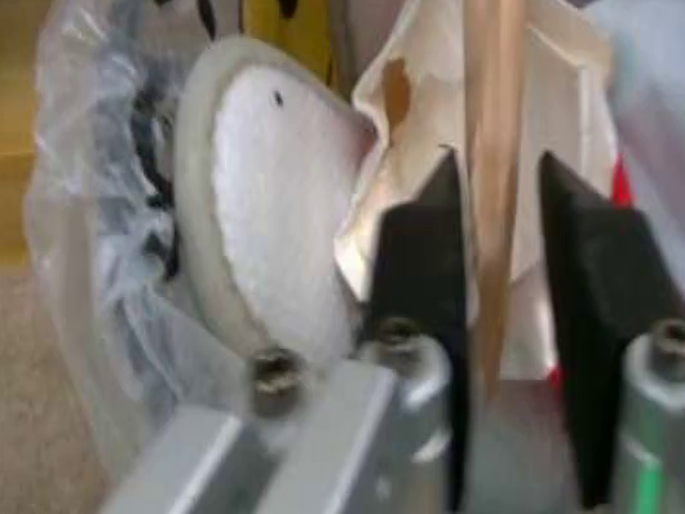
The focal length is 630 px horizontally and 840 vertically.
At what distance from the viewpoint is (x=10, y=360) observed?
0.632 m

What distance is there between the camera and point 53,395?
60.7cm

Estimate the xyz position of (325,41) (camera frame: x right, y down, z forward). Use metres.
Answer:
(-0.006, -0.059, 0.231)

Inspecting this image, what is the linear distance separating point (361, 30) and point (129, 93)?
0.102 meters

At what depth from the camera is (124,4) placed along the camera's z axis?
0.148 metres

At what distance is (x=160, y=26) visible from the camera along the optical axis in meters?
0.159

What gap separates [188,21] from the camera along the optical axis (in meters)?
0.168

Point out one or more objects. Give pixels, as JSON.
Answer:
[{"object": "crumpled stained tissue", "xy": [415, 115]}, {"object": "white slipper", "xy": [266, 218]}]

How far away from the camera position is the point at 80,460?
1.853 feet

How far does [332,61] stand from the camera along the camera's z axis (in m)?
0.235

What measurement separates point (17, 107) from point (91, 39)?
586 millimetres

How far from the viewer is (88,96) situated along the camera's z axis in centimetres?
13.5

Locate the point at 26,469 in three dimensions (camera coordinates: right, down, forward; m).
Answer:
(-0.250, 0.127, 0.565)
